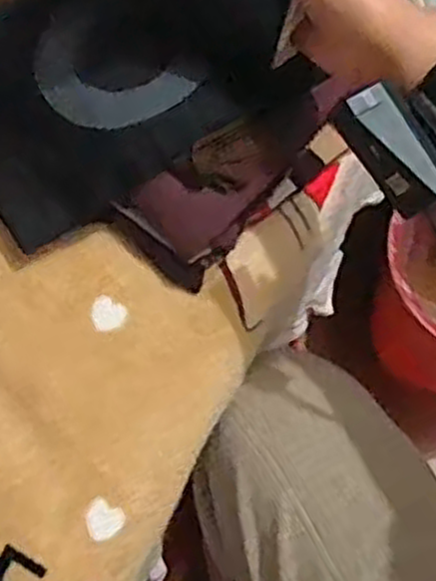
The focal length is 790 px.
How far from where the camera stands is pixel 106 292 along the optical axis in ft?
1.744

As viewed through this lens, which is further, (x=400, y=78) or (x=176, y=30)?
(x=176, y=30)

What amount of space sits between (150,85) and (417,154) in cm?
19.3

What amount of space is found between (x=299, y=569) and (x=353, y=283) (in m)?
0.548

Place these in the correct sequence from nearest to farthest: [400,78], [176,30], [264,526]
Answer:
[400,78]
[176,30]
[264,526]

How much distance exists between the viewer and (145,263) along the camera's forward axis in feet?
1.769

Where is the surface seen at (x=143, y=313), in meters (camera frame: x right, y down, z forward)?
(-0.051, 0.015, 0.536)

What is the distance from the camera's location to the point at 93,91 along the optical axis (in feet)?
1.655

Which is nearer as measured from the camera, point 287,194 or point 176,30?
point 176,30

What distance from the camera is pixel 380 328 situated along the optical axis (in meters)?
1.035

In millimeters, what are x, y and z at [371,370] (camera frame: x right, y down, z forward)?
(202, 103, 1059)

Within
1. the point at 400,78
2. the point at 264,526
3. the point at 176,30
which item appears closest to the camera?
the point at 400,78

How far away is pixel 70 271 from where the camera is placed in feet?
1.742

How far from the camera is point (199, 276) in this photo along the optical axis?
21.46 inches

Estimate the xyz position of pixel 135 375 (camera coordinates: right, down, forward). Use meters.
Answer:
(-0.055, 0.056, 0.528)

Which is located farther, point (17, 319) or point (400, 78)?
point (17, 319)

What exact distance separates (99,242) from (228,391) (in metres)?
0.136

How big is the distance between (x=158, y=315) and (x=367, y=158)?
0.641ft

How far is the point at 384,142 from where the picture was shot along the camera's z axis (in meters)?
0.399

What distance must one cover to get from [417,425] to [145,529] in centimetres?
62.8

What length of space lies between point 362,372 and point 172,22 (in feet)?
2.191

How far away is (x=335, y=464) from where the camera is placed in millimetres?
529

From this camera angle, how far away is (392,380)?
105.3 cm
